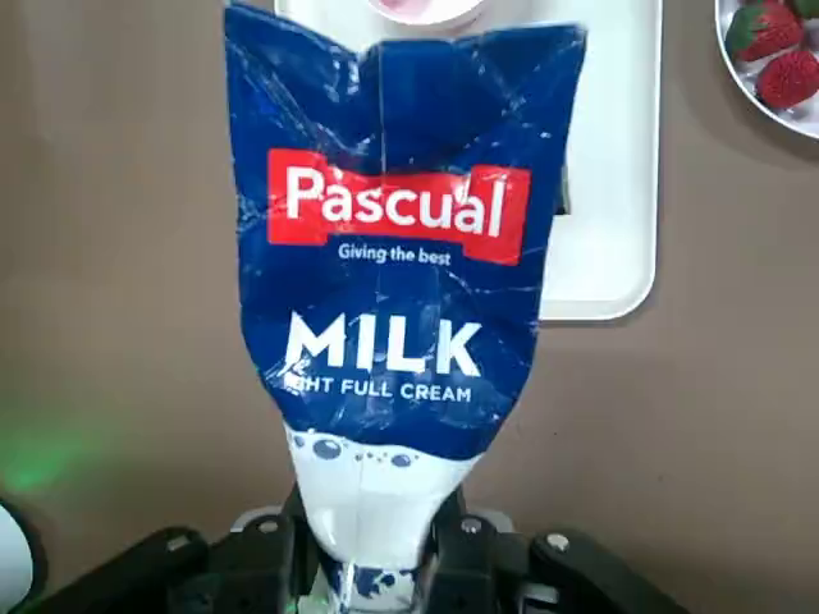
Find the left/right offset of the tray @ <602, 261> relative to the tips of the gripper. Answer in cm.
Answer: The left/right gap between the gripper fingers and the tray @ <602, 261> measures 14.2 cm right.
how far do the fingers have to go forward to get to the tray @ <602, 261>
Answer in cm.
Answer: Only counting the approach direction, the tray @ <602, 261> is forward of the fingertip plane by 20.1 cm.
